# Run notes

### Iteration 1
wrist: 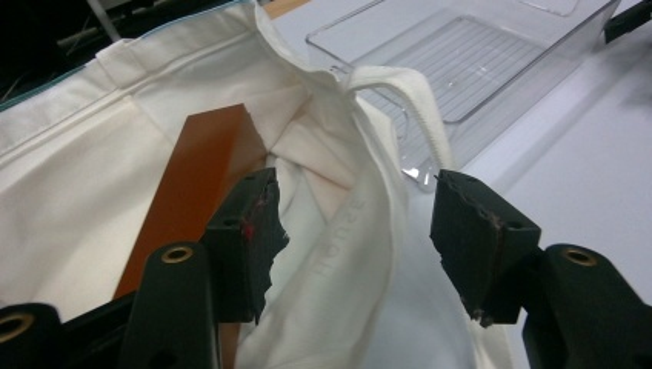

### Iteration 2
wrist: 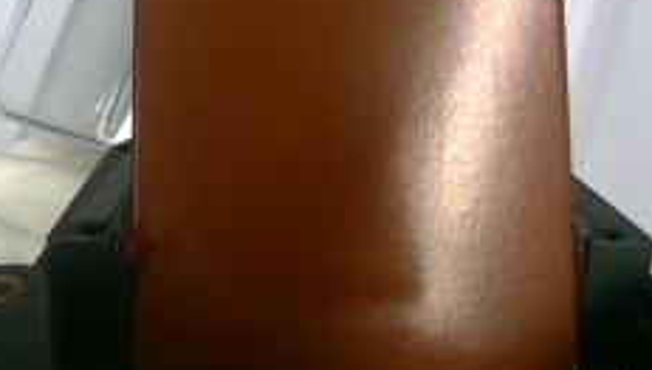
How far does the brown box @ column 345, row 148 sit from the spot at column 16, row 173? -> Close to 0.144 m.
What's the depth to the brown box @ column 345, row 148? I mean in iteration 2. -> Depth: 0.079 m.
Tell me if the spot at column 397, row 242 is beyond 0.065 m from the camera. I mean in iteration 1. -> yes
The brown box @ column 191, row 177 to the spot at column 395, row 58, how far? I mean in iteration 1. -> I get 0.280 m.
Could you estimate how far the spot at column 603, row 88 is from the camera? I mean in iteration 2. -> 0.246 m, roughly.
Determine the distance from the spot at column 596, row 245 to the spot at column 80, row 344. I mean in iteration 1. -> That's roughly 0.294 m.
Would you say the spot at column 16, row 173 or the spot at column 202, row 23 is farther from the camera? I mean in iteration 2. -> The spot at column 16, row 173 is farther.
